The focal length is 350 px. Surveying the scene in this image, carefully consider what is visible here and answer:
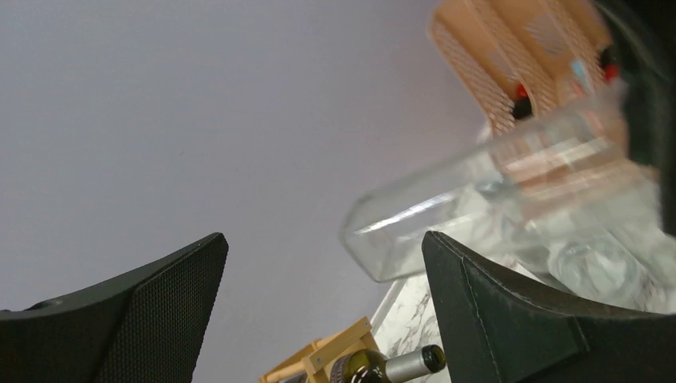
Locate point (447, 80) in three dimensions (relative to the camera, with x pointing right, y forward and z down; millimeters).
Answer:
(233, 752, -253)

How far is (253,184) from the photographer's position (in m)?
0.620

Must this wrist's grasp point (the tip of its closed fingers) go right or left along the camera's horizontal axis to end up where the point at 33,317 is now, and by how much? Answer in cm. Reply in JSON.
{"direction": "left", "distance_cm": 4.6}

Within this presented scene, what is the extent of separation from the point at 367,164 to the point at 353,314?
316mm

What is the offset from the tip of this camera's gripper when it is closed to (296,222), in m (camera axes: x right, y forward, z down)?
(-0.078, 0.509, 0.031)

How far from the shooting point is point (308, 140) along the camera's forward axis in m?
0.650

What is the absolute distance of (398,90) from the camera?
2.330 ft

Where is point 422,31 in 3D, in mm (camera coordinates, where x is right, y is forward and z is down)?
(169, 718, -343)

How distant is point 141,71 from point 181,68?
0.191 feet

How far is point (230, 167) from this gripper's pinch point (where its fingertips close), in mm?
495

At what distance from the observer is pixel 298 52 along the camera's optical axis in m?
0.626

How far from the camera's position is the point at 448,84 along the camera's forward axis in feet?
2.474

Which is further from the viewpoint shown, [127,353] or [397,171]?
[397,171]

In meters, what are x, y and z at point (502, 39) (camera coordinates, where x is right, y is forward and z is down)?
(0.293, 0.620, -0.283)

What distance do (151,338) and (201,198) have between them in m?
0.537

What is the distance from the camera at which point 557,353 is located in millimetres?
61

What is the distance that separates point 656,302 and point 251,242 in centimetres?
57.0

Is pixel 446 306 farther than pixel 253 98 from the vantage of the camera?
No

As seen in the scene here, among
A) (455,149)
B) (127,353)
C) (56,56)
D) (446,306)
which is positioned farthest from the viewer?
(455,149)

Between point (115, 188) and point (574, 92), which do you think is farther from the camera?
point (574, 92)

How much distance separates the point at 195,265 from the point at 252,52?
0.560m

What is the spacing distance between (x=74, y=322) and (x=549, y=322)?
8.8 centimetres

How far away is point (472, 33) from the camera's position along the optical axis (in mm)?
651

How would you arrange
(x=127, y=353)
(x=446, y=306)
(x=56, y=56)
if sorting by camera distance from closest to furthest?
(x=127, y=353) → (x=446, y=306) → (x=56, y=56)

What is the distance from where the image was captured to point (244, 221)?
62.2 cm

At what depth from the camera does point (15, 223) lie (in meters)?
0.496

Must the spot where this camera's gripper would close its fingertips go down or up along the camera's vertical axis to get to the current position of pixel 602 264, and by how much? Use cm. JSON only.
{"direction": "down", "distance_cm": 5.5}
